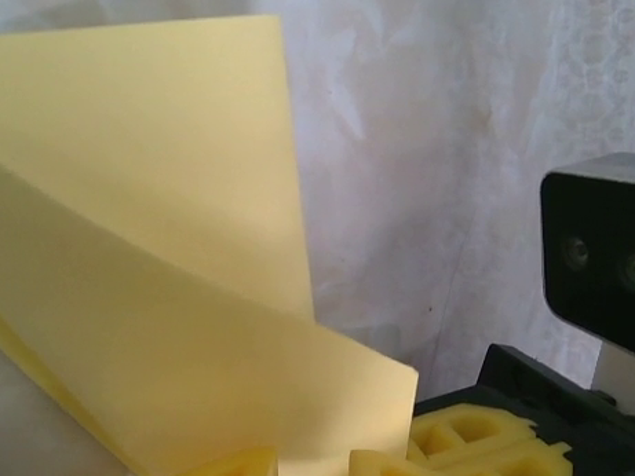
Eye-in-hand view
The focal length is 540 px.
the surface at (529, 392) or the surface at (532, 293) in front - the surface at (529, 392)
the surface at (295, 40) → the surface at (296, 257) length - 0.046 meters
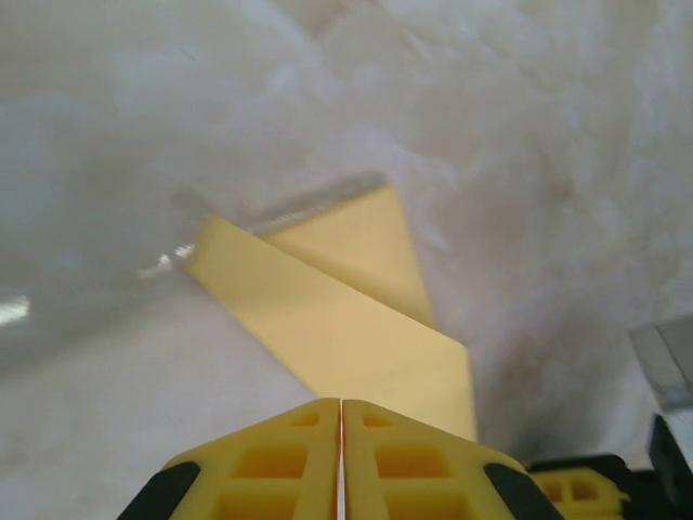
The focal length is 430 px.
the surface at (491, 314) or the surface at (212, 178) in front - the surface at (212, 178)
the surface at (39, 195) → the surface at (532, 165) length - 0.188 meters
